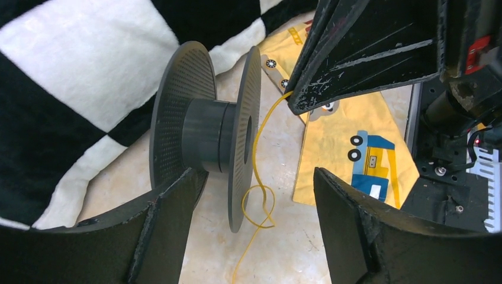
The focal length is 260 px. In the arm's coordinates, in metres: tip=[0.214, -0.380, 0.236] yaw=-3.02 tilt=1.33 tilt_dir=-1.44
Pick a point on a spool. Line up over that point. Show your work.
Spool: at (204, 127)
Spot straight below the gripper: (265, 228)
Gap right in the picture ≈ -0.053 m
Gap up in the picture ≈ 0.074 m
Picture right, in the arm's axes = (cos(yaw), sin(yaw)) = (cos(-3.02), sin(-3.02)) = (-0.993, -0.121)
Picture up, in the arm's axes = (-sin(yaw), cos(yaw)) = (0.121, -0.993)
Move = gap right × picture right + gap up × picture up = -0.053 × (-0.993, -0.121) + 0.074 × (0.121, -0.993) = (0.062, -0.067) m
Goal = tip + move = (0.214, -0.380) + (0.062, -0.067) = (0.276, -0.447) m
Length of the move = √(0.062² + (-0.067)²) = 0.091 m
Lined up already (within 0.02 m)? 0.091 ≥ 0.02, so no
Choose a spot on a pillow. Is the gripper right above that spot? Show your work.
Pillow: at (87, 49)
Spot straight below the gripper: (265, 228)
Gap right in the picture ≈ -0.186 m
Gap up in the picture ≈ 0.165 m
Picture right, in the arm's axes = (cos(yaw), sin(yaw)) = (cos(-3.02), sin(-3.02)) = (-0.993, -0.121)
Picture up, in the arm's axes = (-sin(yaw), cos(yaw)) = (0.121, -0.993)
Move = gap right × picture right + gap up × picture up = -0.186 × (-0.993, -0.121) + 0.165 × (0.121, -0.993) = (0.205, -0.141) m
Goal = tip + move = (0.214, -0.380) + (0.205, -0.141) = (0.419, -0.521) m
Length of the move = √(0.205² + (-0.141)²) = 0.249 m
Lined up (within 0.02 m)? 0.249 ≥ 0.02, so no
